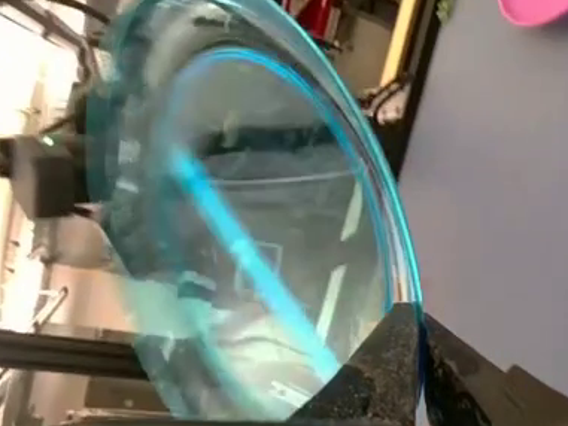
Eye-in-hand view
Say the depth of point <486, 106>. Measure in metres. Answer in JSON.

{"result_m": 0.47}

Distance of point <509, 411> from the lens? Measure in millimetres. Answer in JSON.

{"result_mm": 56}

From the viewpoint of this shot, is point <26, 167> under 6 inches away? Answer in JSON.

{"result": false}

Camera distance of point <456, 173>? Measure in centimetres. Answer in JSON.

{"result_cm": 50}

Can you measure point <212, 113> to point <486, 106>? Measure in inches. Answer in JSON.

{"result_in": 15}

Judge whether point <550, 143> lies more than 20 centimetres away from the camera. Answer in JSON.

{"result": true}

